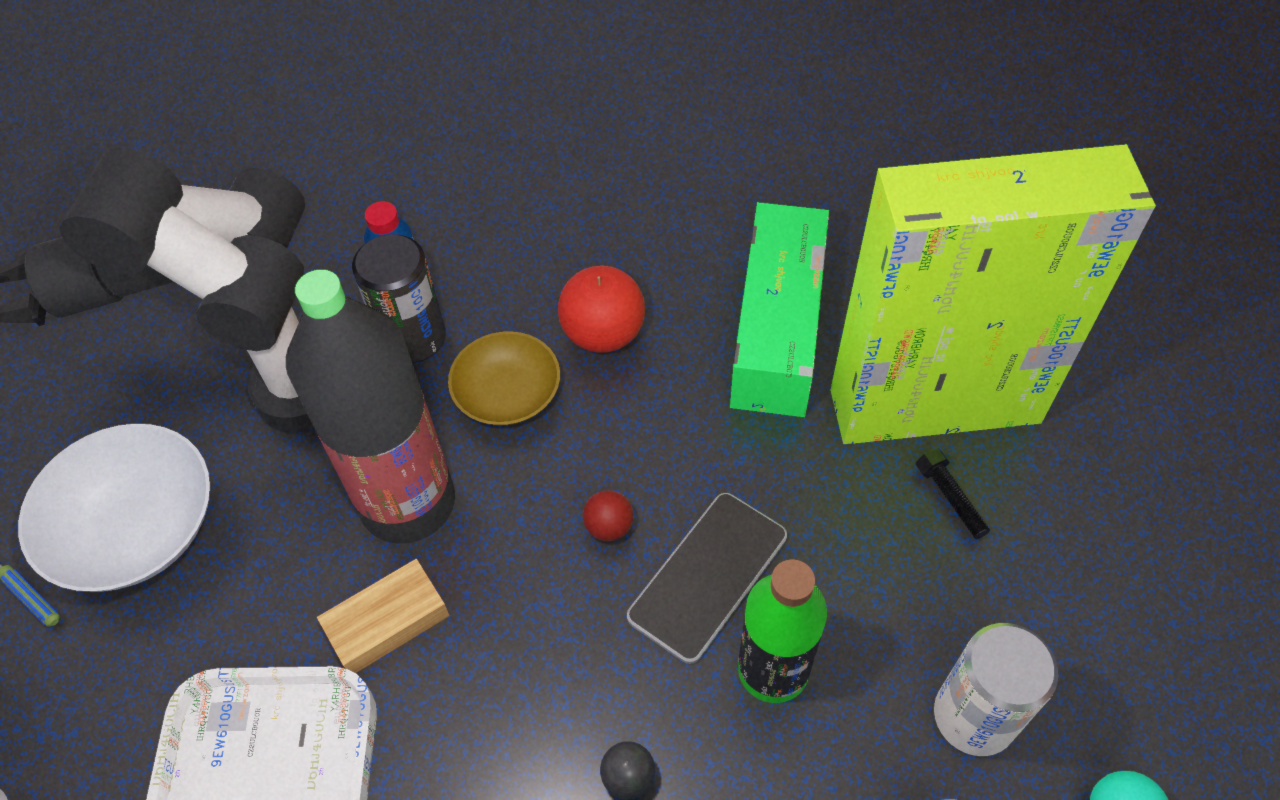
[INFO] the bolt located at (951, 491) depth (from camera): 100.9 cm
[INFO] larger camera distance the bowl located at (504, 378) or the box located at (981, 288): the bowl
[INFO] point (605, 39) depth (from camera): 136.6 cm
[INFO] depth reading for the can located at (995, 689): 80.7 cm
